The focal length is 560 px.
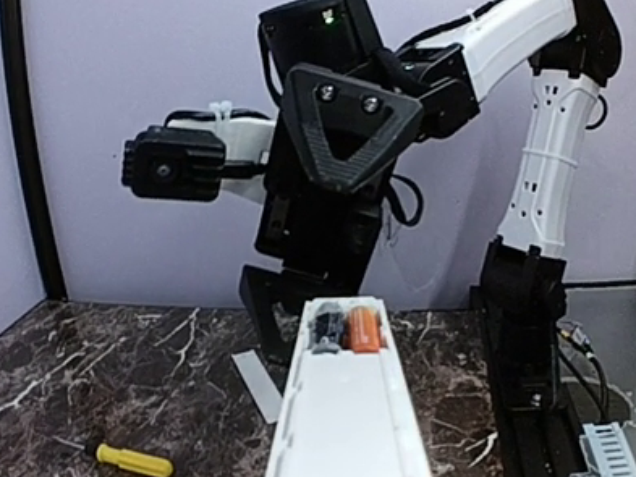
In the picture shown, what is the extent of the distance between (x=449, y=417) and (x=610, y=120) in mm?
476

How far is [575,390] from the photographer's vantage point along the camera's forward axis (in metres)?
0.55

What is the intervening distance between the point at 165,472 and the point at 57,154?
0.61 metres

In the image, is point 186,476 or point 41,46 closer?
point 186,476

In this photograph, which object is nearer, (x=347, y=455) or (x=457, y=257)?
(x=347, y=455)

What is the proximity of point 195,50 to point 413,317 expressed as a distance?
494 millimetres

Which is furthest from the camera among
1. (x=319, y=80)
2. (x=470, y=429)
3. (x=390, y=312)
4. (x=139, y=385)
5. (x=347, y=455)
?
(x=390, y=312)

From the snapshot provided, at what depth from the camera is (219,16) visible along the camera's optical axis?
747 millimetres

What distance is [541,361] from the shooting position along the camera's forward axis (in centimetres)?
56.6

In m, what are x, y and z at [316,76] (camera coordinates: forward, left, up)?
(0.252, 0.001, 0.075)

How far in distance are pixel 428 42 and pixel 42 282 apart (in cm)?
81.8

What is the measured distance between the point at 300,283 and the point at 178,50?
0.59 m

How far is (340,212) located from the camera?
301 mm

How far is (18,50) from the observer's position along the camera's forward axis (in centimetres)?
80.7

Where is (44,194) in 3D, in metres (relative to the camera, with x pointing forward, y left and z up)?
(0.898, 0.482, 0.074)

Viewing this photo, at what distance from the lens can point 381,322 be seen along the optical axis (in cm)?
17.5

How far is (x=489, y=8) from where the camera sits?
44.4cm

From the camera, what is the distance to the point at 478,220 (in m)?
0.79

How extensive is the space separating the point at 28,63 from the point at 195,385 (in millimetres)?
613

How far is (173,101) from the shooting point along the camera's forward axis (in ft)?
2.63

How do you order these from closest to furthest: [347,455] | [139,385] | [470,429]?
1. [347,455]
2. [470,429]
3. [139,385]

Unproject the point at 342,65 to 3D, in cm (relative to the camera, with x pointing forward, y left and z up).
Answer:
(33.7, -1.5, 10.8)

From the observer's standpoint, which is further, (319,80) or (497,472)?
(497,472)
